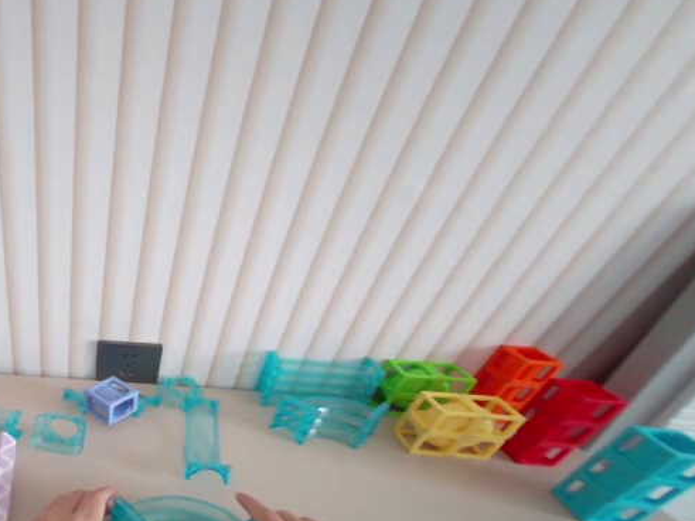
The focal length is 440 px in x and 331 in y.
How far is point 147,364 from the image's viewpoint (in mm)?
541

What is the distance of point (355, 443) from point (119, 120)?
0.544 metres

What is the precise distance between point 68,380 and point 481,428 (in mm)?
509

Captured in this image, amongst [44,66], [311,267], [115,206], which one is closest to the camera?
[44,66]

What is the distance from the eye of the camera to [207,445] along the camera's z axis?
46.4cm

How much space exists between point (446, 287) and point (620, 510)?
1.129 ft

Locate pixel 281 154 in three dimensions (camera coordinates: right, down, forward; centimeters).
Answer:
(-6.4, -13.8, 47.4)

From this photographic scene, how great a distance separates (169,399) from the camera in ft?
1.708

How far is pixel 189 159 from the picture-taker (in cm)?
43.9

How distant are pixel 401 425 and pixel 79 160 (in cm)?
57.1

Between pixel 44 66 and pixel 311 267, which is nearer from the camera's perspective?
pixel 44 66

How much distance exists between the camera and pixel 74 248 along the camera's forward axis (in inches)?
17.10

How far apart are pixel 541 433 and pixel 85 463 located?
52.4cm

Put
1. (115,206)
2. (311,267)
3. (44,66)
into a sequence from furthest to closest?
(311,267) > (115,206) > (44,66)

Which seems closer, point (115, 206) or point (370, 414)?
point (115, 206)

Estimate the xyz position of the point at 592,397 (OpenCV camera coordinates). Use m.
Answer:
(0.241, 0.202, 0.630)

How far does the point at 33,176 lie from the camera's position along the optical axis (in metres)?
0.383

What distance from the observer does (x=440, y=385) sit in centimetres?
66.8

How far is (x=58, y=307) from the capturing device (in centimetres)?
46.1

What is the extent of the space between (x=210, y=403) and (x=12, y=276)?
0.334 metres

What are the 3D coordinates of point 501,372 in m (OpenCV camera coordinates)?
(0.183, 0.198, 0.714)

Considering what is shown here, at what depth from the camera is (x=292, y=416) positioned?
538 mm
